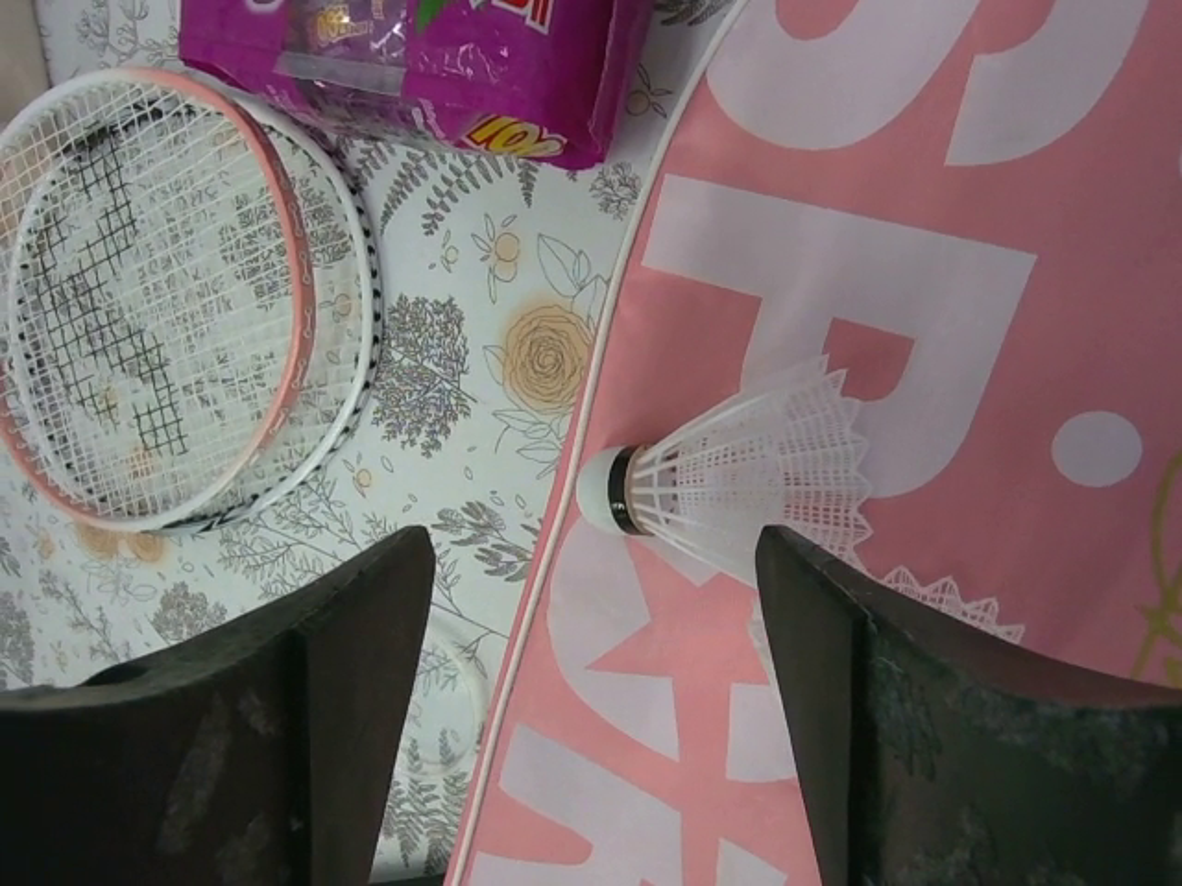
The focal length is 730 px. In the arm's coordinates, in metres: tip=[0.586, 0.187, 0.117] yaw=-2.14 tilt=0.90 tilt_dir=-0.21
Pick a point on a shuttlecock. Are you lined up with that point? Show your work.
Shuttlecock: at (772, 456)
Where the gripper would land if lowered vertically: (676, 511)
Error right in the image ≈ 0.024 m
Error up in the image ≈ 0.014 m
Image right, in the arm's axes = (cos(yaw), sin(yaw)) = (cos(-2.14), sin(-2.14)) = (-0.539, -0.842)
Image up, in the arm's axes = (-sin(yaw), cos(yaw)) = (0.842, -0.539)
Move = error right · image right + error up · image up = 0.024 · (-0.539, -0.842) + 0.014 · (0.842, -0.539) = (-0.001, -0.028) m
Goal = tip + move = (0.586, 0.187) + (-0.001, -0.028) = (0.585, 0.159) m
Length of the move = √((-0.001)² + (-0.028)²) = 0.028 m
Lined up (within 0.02 m)? 0.028 ≥ 0.02, so no
